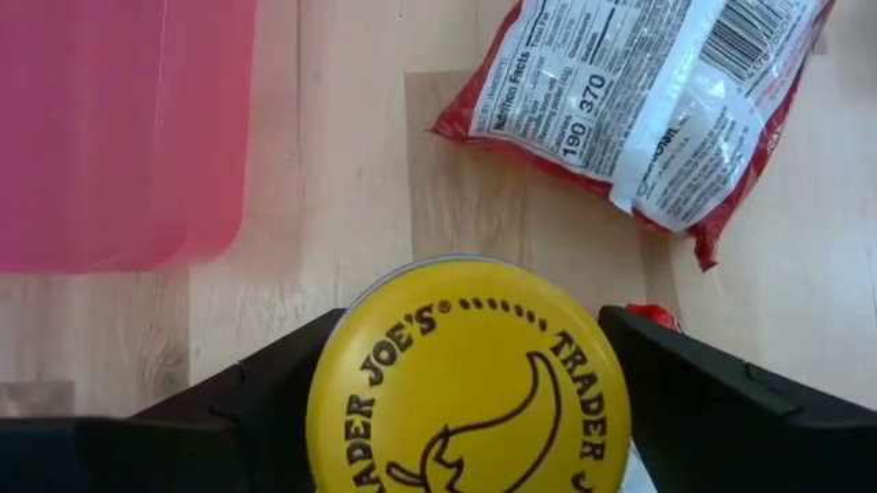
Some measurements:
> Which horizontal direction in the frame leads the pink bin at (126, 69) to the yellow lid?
right
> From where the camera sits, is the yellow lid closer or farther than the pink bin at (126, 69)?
closer
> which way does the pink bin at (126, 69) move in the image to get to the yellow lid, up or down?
down
